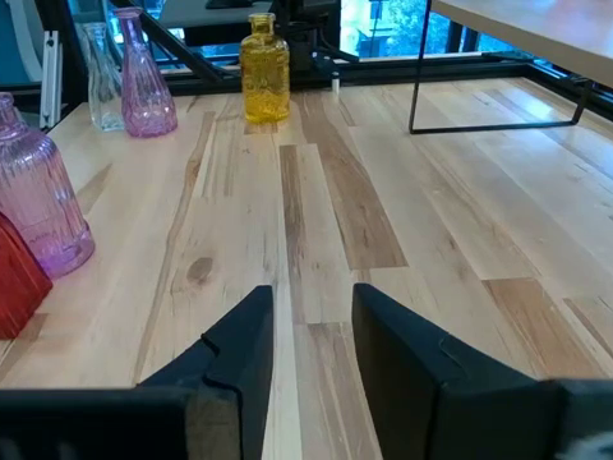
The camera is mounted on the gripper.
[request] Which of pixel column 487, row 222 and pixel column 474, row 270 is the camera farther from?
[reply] Pixel column 487, row 222.
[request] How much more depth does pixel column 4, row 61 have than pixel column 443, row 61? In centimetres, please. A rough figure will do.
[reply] About 79 cm.
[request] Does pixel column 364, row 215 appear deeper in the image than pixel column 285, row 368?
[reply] Yep.
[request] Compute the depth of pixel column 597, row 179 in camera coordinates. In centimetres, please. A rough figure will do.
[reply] About 41 cm.
